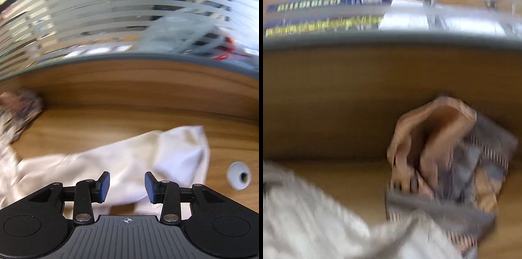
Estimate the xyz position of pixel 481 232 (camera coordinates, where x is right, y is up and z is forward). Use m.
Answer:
(0.079, -0.088, 0.278)

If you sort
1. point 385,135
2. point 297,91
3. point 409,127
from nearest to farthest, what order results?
point 409,127
point 297,91
point 385,135

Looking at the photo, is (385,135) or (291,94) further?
(385,135)

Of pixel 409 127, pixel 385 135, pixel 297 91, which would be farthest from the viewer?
pixel 385 135

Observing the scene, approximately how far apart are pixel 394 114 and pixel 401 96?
2.1 cm

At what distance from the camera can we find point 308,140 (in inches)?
12.83

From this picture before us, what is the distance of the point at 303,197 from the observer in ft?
1.000

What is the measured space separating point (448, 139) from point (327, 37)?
124 millimetres

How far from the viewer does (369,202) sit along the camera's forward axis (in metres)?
0.310

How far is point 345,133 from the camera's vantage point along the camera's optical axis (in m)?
0.324

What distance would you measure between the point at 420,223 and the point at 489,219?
62 millimetres

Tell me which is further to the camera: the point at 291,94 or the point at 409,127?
the point at 291,94

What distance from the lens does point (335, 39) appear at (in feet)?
0.854

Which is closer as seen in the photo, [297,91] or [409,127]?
[409,127]

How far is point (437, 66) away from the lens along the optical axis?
0.281m

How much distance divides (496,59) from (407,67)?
0.253 feet

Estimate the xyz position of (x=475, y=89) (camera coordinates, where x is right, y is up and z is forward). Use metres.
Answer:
(0.074, 0.038, 0.299)

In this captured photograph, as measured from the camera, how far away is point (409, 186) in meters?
0.274

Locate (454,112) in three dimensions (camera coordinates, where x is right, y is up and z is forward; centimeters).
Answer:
(4.3, 1.2, 23.3)

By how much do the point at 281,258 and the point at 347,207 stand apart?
8.1 centimetres

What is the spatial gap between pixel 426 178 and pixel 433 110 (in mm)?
71

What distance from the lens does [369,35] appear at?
262 mm

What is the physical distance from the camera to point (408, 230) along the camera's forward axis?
0.890 feet
